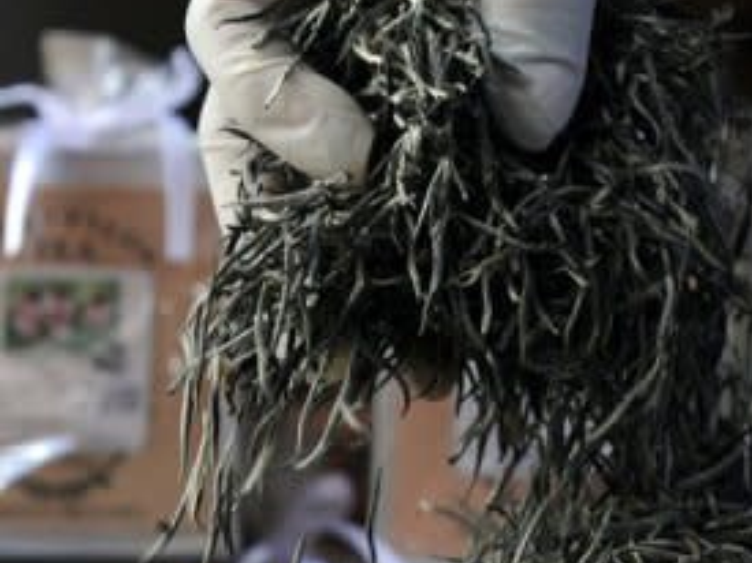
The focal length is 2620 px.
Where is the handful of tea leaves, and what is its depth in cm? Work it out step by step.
Position in the image: (493, 244)
Edge pixels: (214, 282), (750, 206)
Apparent size = √((750 − 214)² + (282 − 206)²) = 541 px
Real size ≈ 11.5 cm
Depth = focal length × real size ÷ apparent size = 2620 × 11.5 ÷ 541 = 55.7 cm
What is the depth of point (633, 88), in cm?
57.1
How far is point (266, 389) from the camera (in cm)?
55.3
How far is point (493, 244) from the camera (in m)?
0.54
